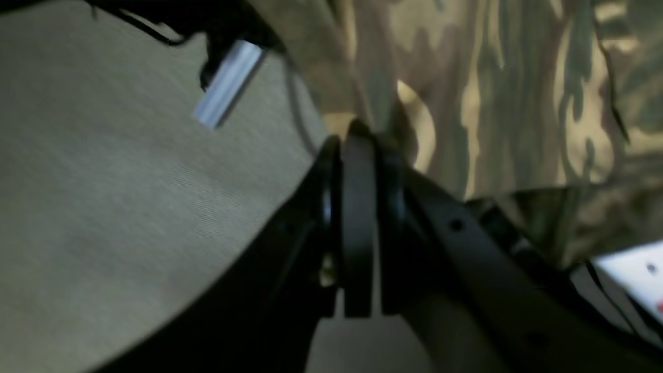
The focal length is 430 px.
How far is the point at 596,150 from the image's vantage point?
0.772ft

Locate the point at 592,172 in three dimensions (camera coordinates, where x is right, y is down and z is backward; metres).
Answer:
(0.158, -0.008, -0.242)

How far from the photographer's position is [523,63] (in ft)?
0.75

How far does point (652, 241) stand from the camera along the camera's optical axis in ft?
0.85

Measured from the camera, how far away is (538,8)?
219 millimetres

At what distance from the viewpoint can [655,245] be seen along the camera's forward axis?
10.51 inches

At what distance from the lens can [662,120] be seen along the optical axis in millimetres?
234

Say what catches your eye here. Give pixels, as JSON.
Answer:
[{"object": "T-shirt", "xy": [490, 46]}]

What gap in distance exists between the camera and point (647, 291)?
0.933ft

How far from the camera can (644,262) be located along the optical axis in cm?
27.6

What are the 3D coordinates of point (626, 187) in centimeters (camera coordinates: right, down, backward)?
(18.5, 0.1, -24.9)
